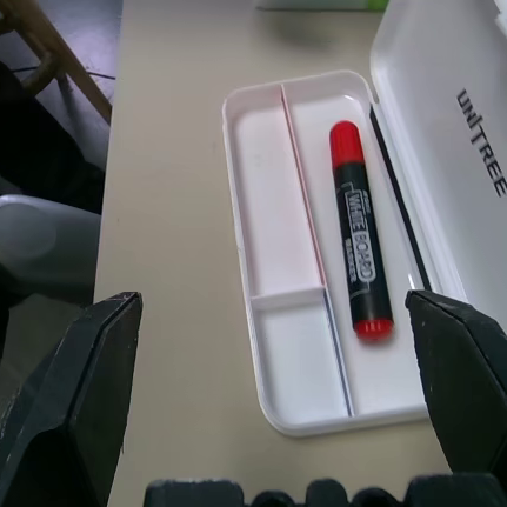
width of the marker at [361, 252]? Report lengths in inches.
0.6 inches, roughly.

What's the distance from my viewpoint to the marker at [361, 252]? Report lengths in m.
I'd estimate 0.219 metres.

